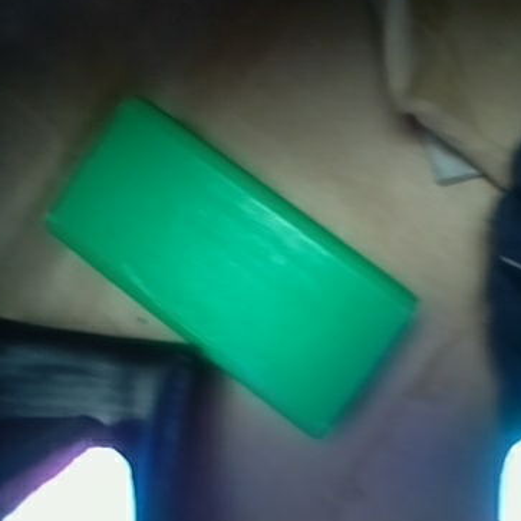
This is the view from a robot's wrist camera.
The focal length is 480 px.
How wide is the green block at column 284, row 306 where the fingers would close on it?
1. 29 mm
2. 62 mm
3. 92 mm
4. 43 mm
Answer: 1
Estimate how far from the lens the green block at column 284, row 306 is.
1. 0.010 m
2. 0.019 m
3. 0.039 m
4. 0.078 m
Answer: 4
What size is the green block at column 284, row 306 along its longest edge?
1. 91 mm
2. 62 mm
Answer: 2
